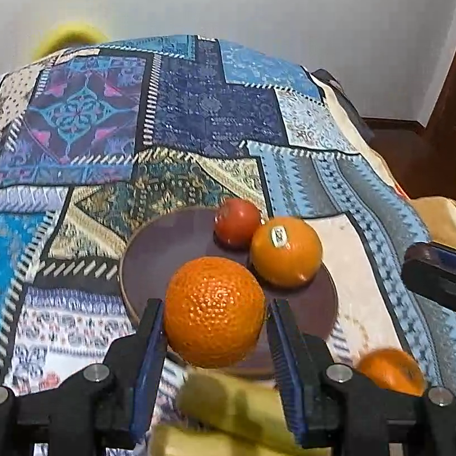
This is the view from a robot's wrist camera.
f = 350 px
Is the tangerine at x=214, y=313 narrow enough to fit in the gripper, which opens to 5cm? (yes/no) Yes.
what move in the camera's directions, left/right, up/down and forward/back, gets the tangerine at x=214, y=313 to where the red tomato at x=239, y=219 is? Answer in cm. Right 2.0cm; up 2.8cm; forward 22.8cm.
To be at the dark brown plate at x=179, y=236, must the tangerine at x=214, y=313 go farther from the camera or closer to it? Farther.
